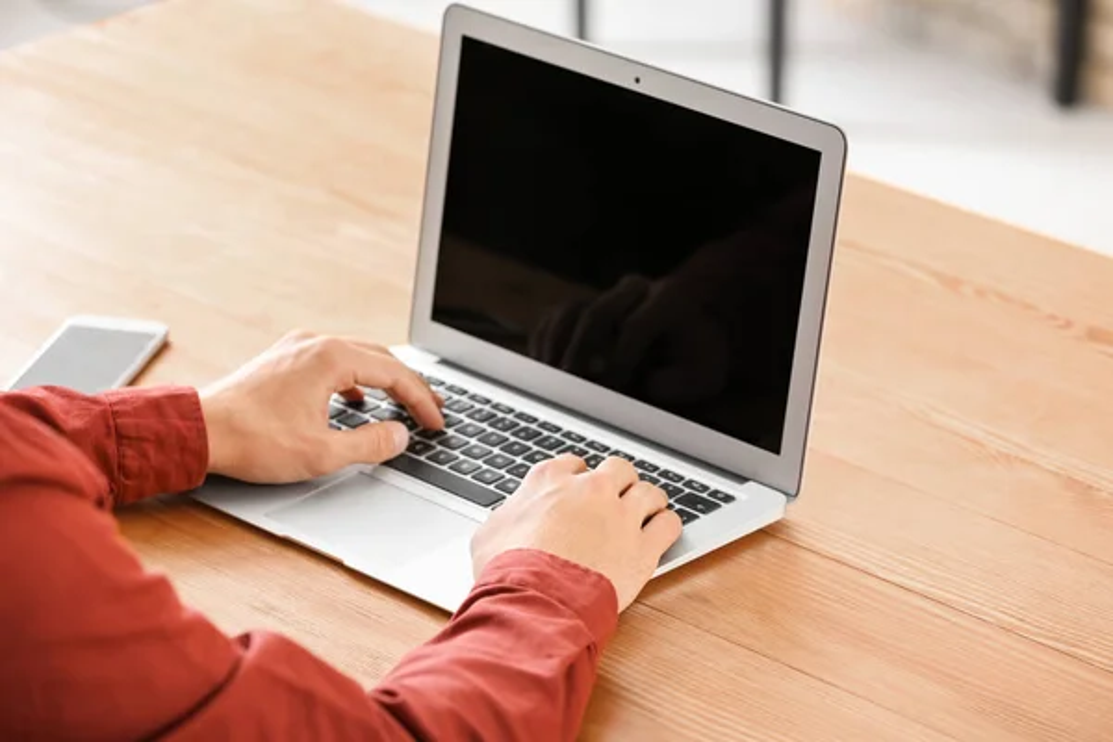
How far away does the laptop screen at <626, 242> sit from the point where this was shot? Round it.
5ft.
